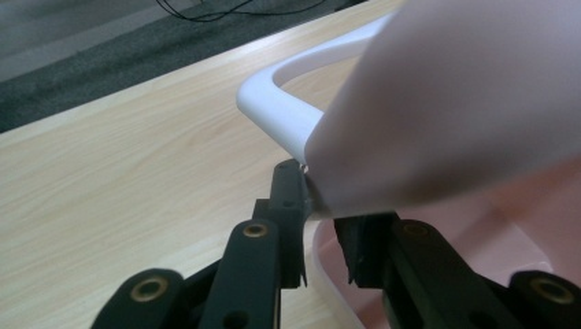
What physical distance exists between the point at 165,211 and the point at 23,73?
1319 mm

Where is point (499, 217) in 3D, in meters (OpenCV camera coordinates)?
(0.218, 0.055, 0.308)

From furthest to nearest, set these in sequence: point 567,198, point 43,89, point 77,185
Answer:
1. point 43,89
2. point 77,185
3. point 567,198

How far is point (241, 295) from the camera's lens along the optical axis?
0.053m

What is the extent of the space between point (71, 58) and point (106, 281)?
4.192ft

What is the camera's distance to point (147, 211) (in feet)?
1.007

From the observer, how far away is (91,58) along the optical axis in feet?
3.911

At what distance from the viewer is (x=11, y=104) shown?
1103 mm

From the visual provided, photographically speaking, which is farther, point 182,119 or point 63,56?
point 63,56

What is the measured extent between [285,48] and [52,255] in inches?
13.84

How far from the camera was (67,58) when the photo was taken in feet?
3.909

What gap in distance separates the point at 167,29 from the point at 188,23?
89 millimetres

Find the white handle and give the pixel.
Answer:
(274, 114)

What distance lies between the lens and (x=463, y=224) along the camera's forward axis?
304mm

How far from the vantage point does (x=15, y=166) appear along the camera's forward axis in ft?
1.064

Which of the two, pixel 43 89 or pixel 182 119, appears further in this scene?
pixel 43 89

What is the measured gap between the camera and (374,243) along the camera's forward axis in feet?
0.257

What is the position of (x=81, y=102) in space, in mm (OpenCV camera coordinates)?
(-786, -235, 1108)
